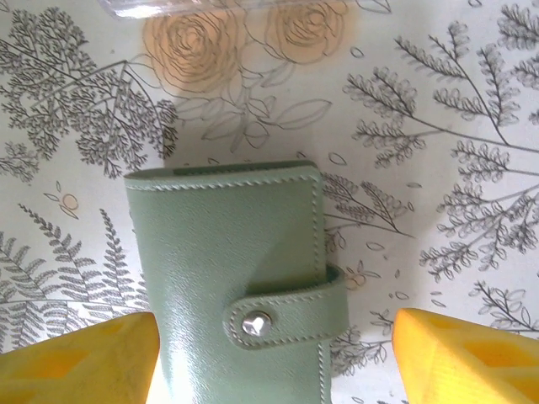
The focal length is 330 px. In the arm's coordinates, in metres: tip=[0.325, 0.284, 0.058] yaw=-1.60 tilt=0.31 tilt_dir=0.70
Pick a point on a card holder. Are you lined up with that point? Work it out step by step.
Card holder: pixel (237, 253)
Going straight down, the gripper lands at: (286, 295)
Gap right in the image ≈ -0.017 m
Gap up in the image ≈ 0.013 m
Image right, in the arm's axes = (cos(yaw), sin(yaw)) = (cos(-1.60), sin(-1.60)) = (-0.029, -1.000)
Image up, in the arm's axes = (-sin(yaw), cos(yaw)) = (1.000, -0.029)
Move = gap right * image right + gap up * image up = -0.017 * (-0.029, -1.000) + 0.013 * (1.000, -0.029) = (0.013, 0.017) m
Goal = tip + move = (0.325, 0.284) + (0.013, 0.017) = (0.338, 0.301) m
Distance to move = sqrt(0.013^2 + 0.017^2) = 0.021 m
Lined up (within 0.02 m)? 0.021 >= 0.02, so no
